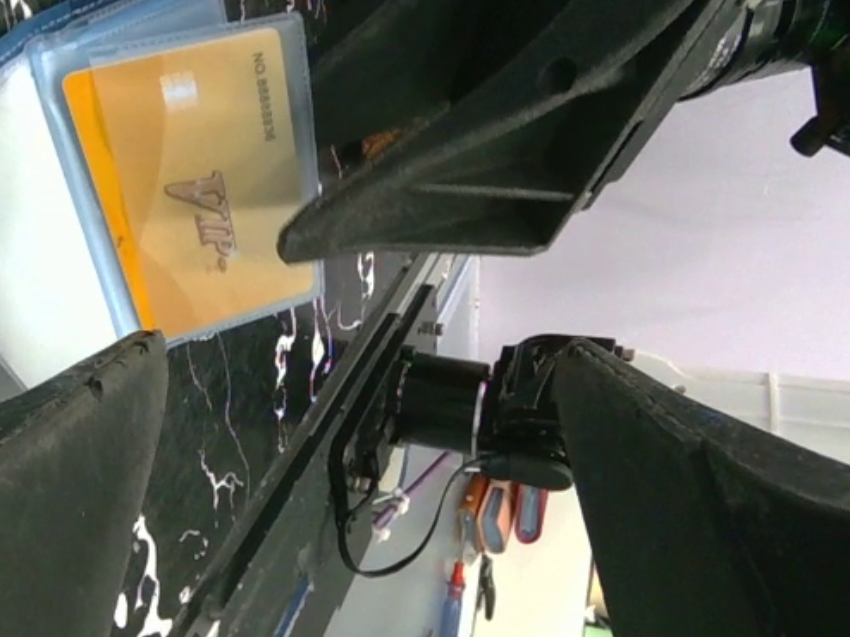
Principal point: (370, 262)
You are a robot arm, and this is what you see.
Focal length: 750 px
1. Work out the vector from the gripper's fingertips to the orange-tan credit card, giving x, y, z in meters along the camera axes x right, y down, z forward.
(-0.046, -0.055, 0.037)
